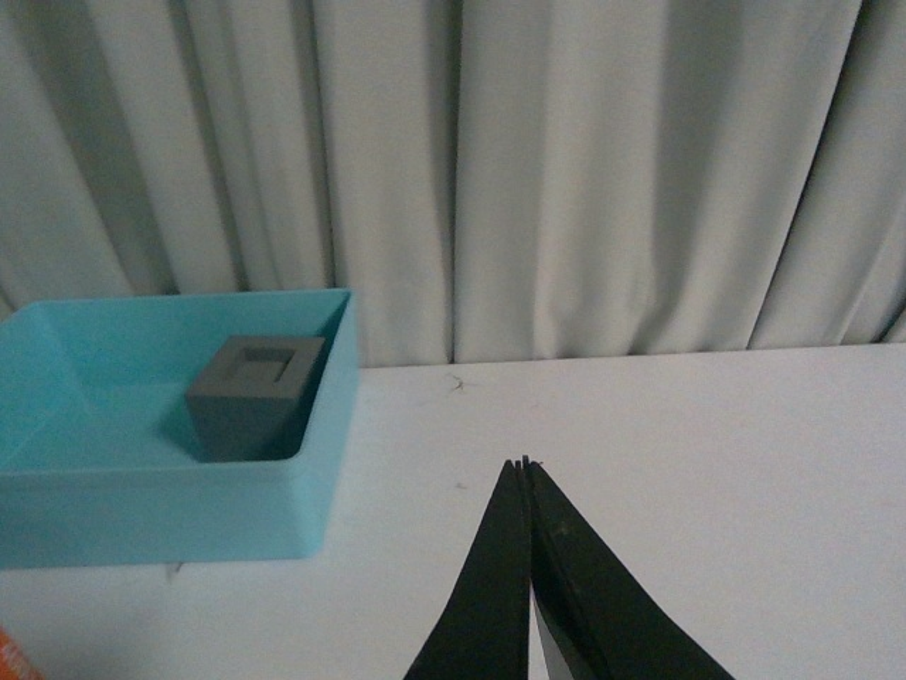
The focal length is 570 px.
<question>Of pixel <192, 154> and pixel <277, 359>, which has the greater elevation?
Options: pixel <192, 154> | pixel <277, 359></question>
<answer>pixel <192, 154></answer>
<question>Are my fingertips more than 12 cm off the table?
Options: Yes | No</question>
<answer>Yes</answer>
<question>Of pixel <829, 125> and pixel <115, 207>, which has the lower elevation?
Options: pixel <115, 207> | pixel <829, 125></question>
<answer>pixel <115, 207></answer>
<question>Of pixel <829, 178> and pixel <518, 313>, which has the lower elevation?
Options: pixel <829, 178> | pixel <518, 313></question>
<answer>pixel <518, 313></answer>
